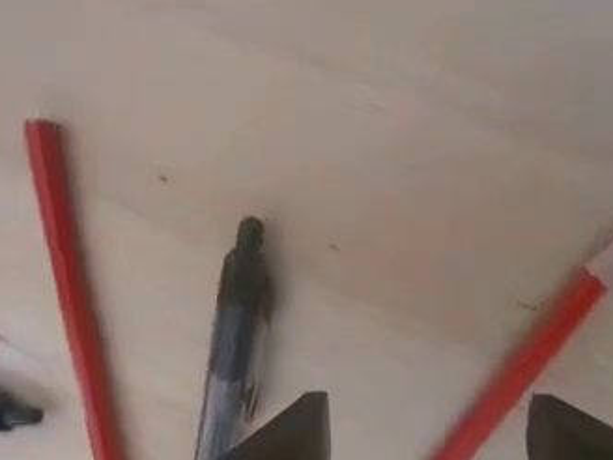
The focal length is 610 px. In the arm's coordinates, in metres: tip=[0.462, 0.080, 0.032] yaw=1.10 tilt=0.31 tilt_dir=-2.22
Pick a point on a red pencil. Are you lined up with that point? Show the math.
Red pencil: at (511, 380)
Where the gripper would land: (474, 346)
Error right in the picture ≈ 0.009 m
Error up in the picture ≈ -0.007 m
Picture right, in the arm's axes = (cos(yaw), sin(yaw)) = (cos(1.10), sin(1.10)) = (0.454, 0.891)
Picture up, in the arm's axes = (-sin(yaw), cos(yaw)) = (-0.891, 0.454)
Move = error right × picture right + error up × picture up = 0.009 × (0.454, 0.891) + (-0.007) × (-0.891, 0.454) = (0.010, 0.005) m
New position = tip + move = (0.462, 0.080) + (0.010, 0.005) = (0.472, 0.085) m
Distance to move = √(0.010² + 0.005²) = 0.011 m
Lined up (within 0.02 m)? 0.011 < 0.02, so yes
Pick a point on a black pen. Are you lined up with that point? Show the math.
Black pen: at (245, 287)
Where the gripper would land: (474, 346)
Error right in the picture ≈ -0.055 m
Error up in the picture ≈ 0.013 m
Picture right, in the arm's axes = (cos(yaw), sin(yaw)) = (cos(1.10), sin(1.10)) = (0.454, 0.891)
Picture up, in the arm's axes = (-sin(yaw), cos(yaw)) = (-0.891, 0.454)
Move = error right × picture right + error up × picture up = -0.055 × (0.454, 0.891) + 0.013 × (-0.891, 0.454) = (-0.037, -0.043) m
New position = tip + move = (0.462, 0.080) + (-0.037, -0.043) = (0.425, 0.037) m
Distance to move = √((-0.037)² + (-0.043)²) = 0.057 m
Lined up (within 0.02 m)? 0.057 ≥ 0.02, so no
